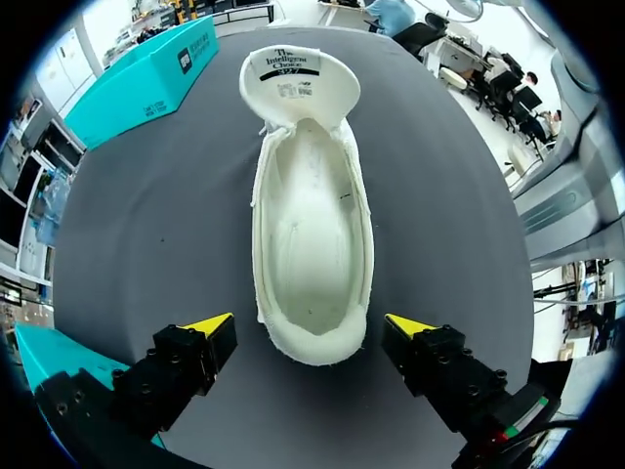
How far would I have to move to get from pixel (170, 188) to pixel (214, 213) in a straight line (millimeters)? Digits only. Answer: 85
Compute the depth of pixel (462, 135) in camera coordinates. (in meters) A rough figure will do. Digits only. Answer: 0.30
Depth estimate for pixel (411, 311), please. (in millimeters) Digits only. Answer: 194
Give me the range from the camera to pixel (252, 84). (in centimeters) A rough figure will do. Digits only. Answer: 9
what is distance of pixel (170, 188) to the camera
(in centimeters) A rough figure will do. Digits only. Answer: 22
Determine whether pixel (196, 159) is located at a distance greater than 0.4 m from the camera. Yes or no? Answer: No.
